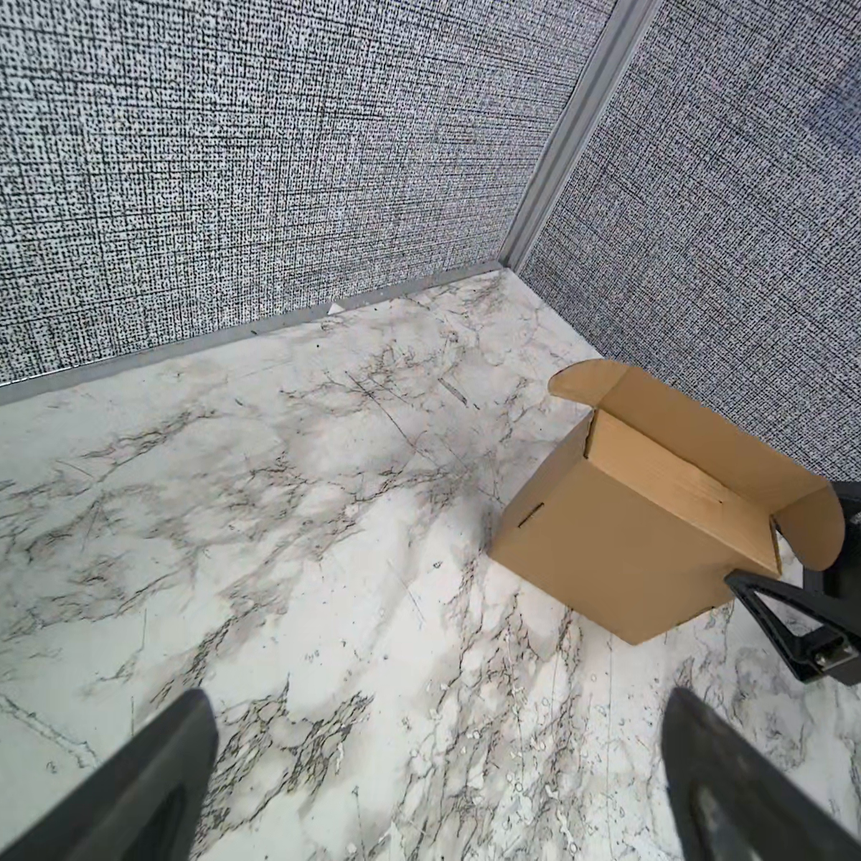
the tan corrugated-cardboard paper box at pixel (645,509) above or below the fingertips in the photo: above
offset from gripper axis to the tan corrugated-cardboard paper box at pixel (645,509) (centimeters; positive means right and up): 14, -9
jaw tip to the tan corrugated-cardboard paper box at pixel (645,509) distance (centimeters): 26
